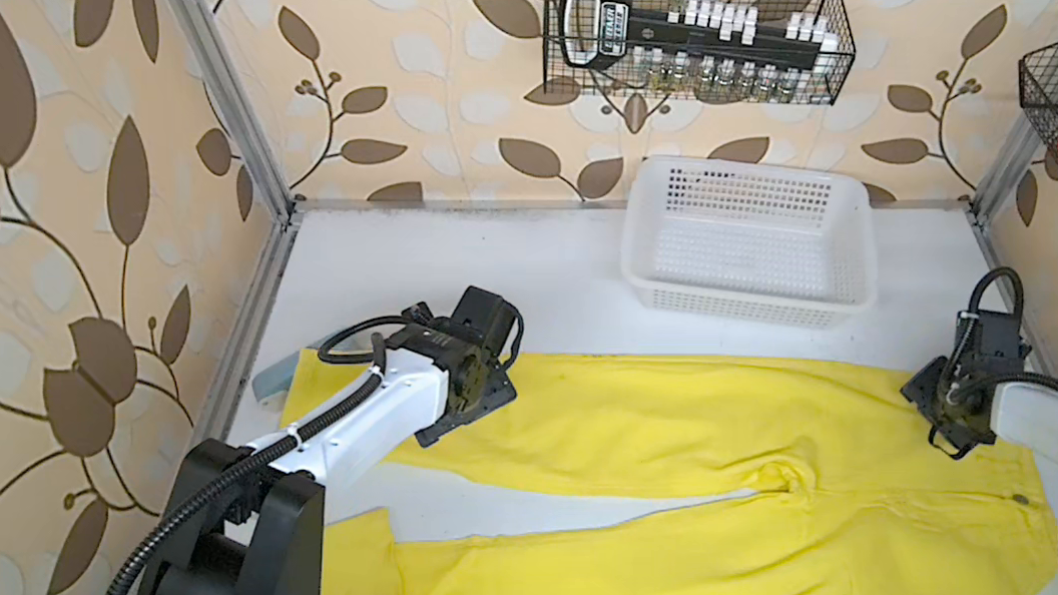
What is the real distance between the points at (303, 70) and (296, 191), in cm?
26.0
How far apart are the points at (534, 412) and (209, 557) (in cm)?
54.0
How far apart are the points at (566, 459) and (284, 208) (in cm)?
67.3
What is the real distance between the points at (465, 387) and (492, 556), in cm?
30.1
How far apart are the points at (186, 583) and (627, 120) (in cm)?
86.7
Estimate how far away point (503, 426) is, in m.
0.977
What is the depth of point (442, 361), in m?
0.630
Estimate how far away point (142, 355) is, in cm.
90.7
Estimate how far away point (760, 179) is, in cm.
114.4
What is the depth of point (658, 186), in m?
1.173
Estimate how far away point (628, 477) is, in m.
0.925
